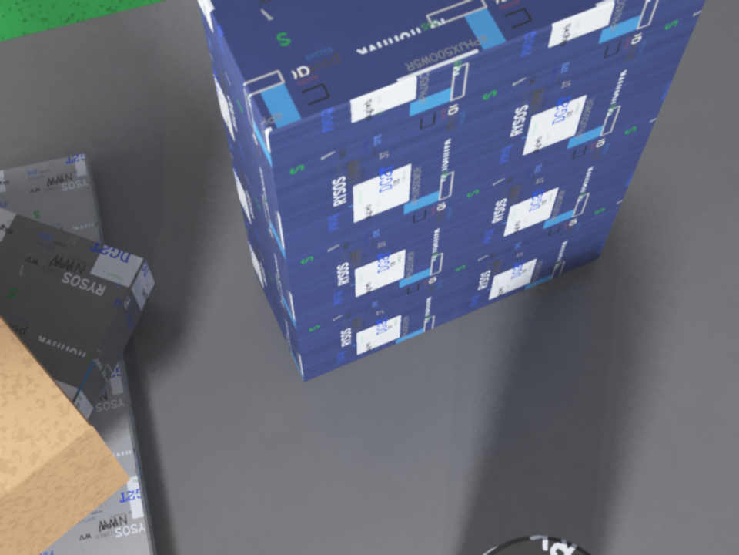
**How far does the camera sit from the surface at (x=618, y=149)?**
0.486 metres.

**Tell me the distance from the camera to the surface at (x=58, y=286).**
0.542 metres.

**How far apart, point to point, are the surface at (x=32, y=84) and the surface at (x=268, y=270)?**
0.203 metres.

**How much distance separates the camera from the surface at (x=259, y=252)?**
0.533 metres.

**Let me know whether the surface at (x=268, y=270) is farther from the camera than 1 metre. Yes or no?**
No.

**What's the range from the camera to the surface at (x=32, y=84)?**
0.638 metres.

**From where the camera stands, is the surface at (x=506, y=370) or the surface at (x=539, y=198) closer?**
The surface at (x=539, y=198).

